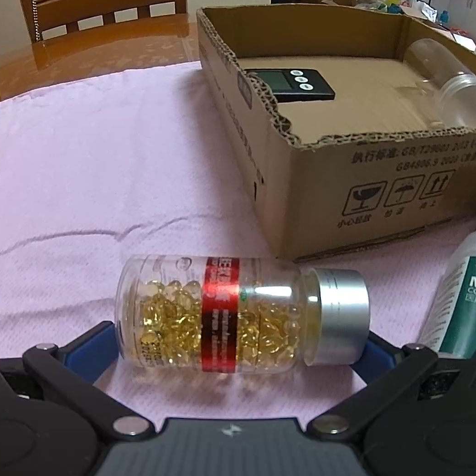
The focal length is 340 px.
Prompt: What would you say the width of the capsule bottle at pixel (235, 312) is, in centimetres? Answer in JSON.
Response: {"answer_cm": 4.1}

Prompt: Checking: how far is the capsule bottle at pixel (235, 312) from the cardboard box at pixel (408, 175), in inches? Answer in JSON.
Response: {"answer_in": 3.9}

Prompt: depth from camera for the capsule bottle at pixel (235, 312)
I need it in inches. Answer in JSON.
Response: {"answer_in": 4.3}

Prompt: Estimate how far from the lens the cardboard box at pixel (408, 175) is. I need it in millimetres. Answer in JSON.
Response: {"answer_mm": 137}

